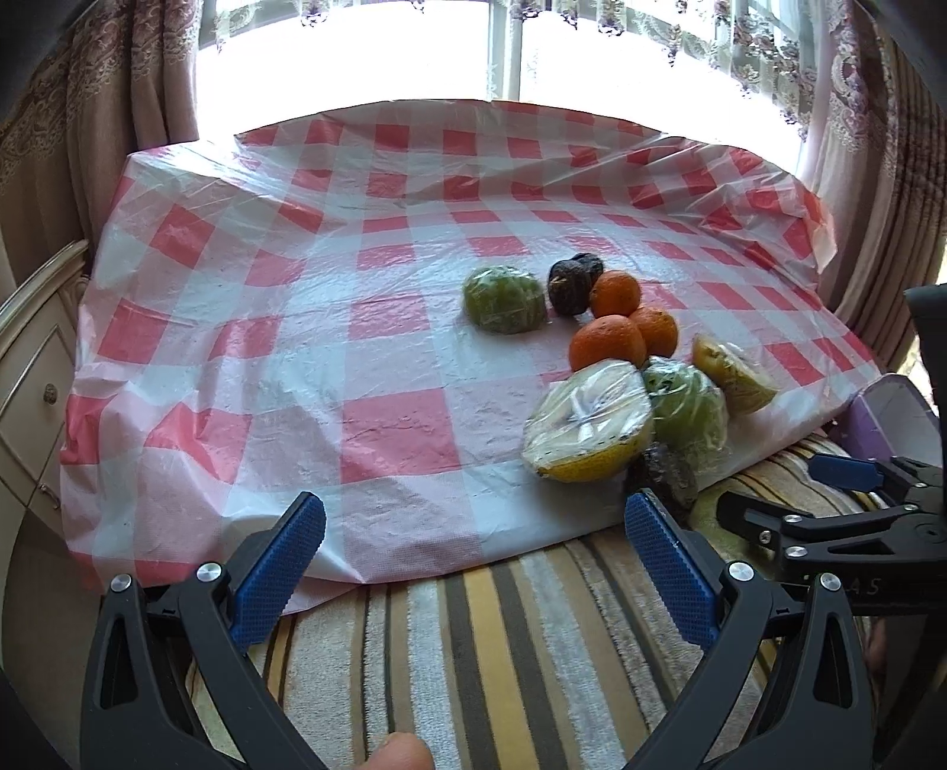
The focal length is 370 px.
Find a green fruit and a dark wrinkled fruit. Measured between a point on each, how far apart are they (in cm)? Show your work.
Green fruit: pixel (504, 300), depth ≈ 23.0 cm
Dark wrinkled fruit: pixel (567, 284), depth ≈ 23.6 cm
Gap across the image ≈ 4.6 cm
Depth gap = 23.6 - 23.0 = 0.6 cm
Straight-line distance = sqrt(gap across the image^2 + depth gap^2) = sqrt(4.6^2 + 0.6^2) = 4.6 cm
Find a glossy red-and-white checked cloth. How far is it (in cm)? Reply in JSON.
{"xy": [274, 332], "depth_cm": 24.2}
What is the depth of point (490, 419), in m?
0.19
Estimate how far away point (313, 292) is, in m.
0.28
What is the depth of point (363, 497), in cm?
15.2
